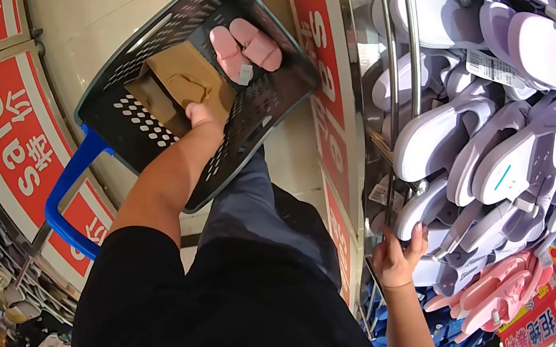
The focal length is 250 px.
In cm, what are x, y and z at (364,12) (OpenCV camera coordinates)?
(12.4, -22.9, 28.9)

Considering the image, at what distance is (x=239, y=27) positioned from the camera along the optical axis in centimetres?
78.5

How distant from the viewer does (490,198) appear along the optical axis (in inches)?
9.01

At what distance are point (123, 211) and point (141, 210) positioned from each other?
26mm

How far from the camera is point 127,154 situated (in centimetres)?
49.9

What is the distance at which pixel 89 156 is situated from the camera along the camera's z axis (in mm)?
414

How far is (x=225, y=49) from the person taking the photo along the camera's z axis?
834 mm

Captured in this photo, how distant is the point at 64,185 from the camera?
342 mm

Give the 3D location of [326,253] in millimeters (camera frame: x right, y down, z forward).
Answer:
(128, 210, 626)

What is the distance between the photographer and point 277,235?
537 millimetres

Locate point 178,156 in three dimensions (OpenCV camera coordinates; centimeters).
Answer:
(-15.6, -2.7, 37.6)

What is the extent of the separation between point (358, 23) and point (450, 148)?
0.216 meters

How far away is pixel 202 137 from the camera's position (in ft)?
1.467

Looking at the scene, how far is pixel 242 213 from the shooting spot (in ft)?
1.751
